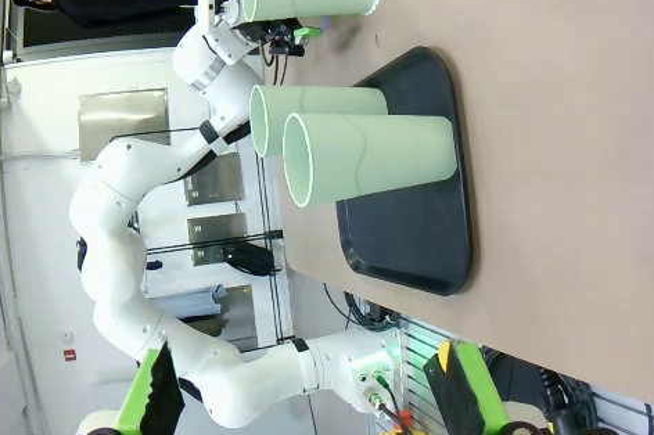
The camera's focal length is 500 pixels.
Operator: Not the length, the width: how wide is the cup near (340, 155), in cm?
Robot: 7.0cm
